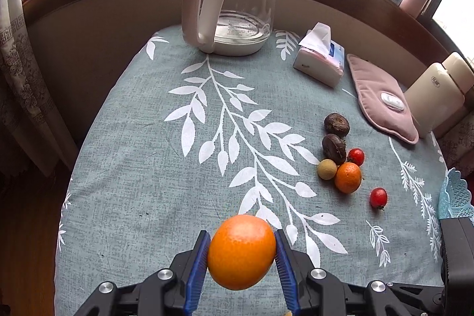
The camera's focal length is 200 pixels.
Suppose a depth-based mist overlay is applied to the picture. Which of the tissue pack or the small orange at (240, 255) would be hidden less by the mist? the small orange
A puck slides from the tissue pack horizontally toward the left border of the image. Will it go over the image's central vertical line? yes
From the camera's view, the tissue pack is not on which side of the small orange at (240, 255): right or left? left
If someone looked at this image through the back of the sheet, on which side of the small tan fruit at (327, 168) would they see the small orange at (240, 255), left or right? right
In a depth map where nearer surfaces are rendered brighter, which of the tissue pack or the small orange at (240, 255) would appear brighter? the small orange
